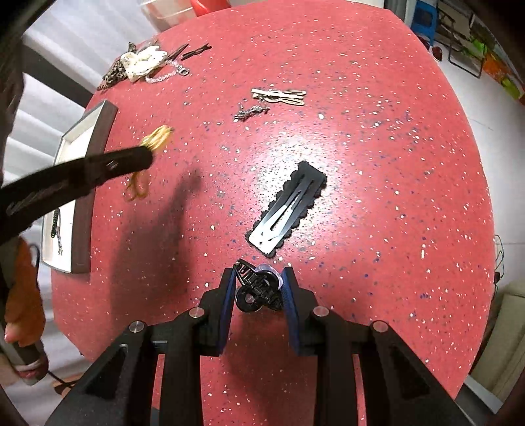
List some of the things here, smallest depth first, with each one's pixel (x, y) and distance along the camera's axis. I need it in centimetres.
- silver hair clip: [291, 97]; 17.4 cm
- silver hair clip: [242, 115]; 18.1 cm

